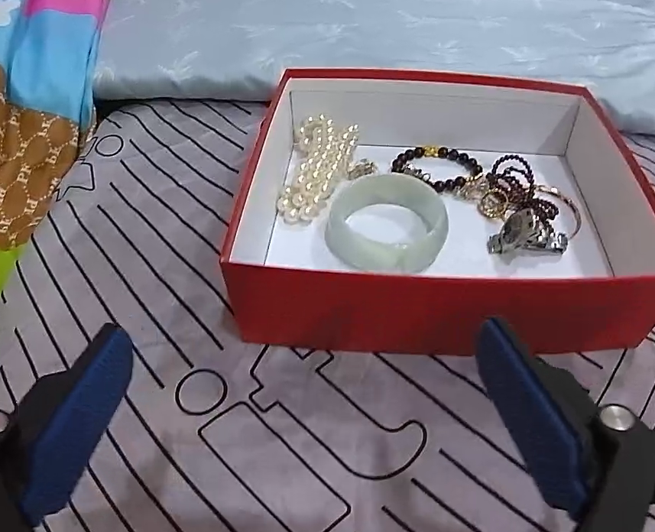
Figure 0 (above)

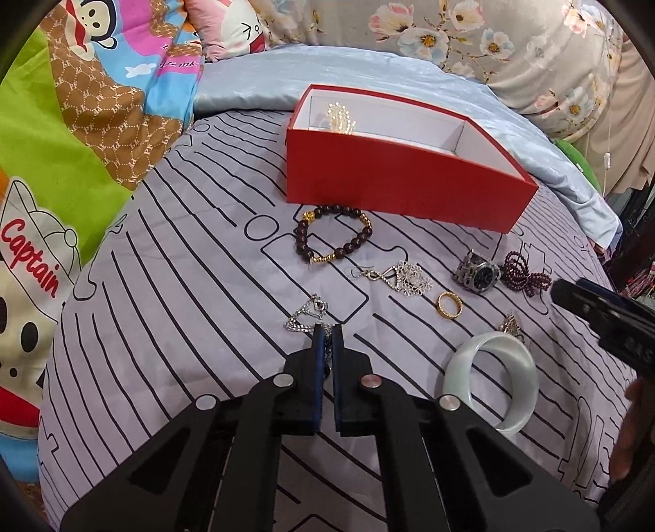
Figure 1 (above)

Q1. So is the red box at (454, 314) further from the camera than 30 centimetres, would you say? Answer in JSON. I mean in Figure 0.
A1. {"result": false}

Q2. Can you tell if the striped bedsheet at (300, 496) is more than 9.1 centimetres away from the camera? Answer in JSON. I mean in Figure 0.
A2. {"result": true}

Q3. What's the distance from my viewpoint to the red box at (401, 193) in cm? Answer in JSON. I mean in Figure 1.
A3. {"result_cm": 19.0}

